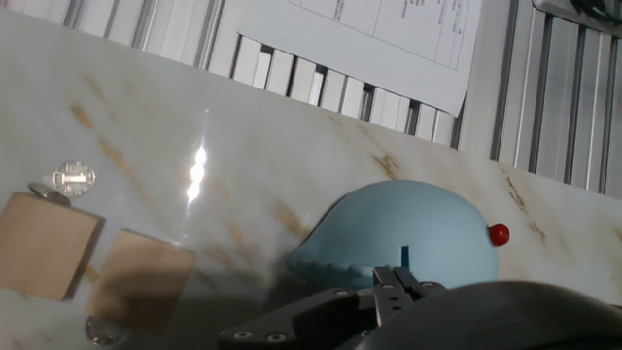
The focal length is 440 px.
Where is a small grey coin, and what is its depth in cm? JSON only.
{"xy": [74, 175], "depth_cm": 29.7}
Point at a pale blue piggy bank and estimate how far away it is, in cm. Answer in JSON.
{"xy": [394, 215], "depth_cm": 27.4}
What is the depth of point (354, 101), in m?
0.372
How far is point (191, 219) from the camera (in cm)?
31.9
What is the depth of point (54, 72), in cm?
29.9
